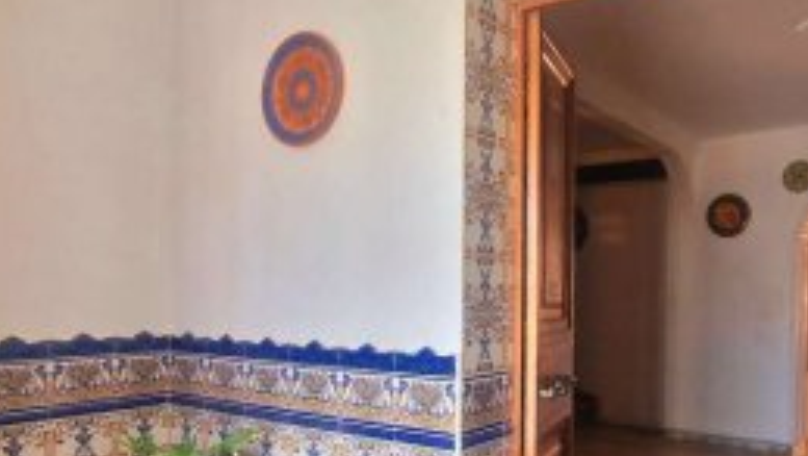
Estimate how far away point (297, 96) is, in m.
2.008
